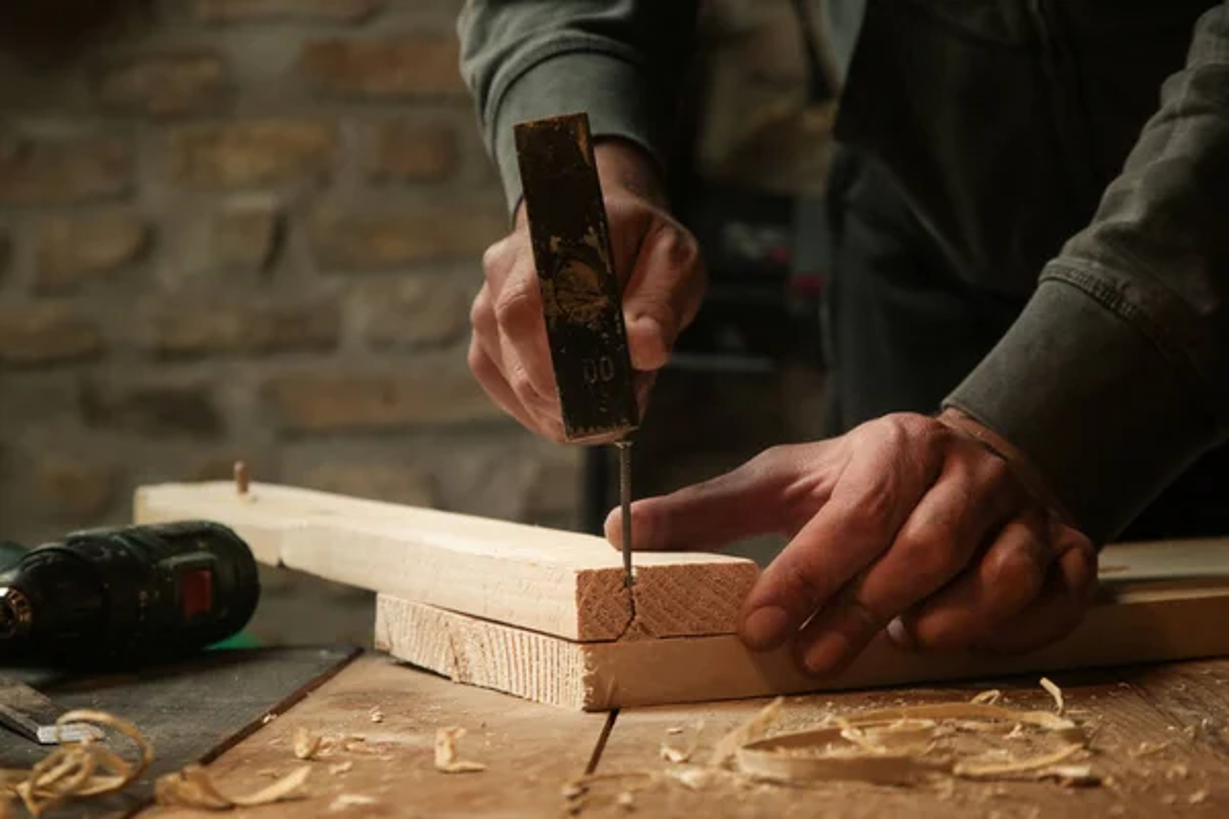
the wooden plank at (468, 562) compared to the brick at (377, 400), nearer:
wooden plank
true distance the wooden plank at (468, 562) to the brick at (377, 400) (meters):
1.01
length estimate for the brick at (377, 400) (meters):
0.20
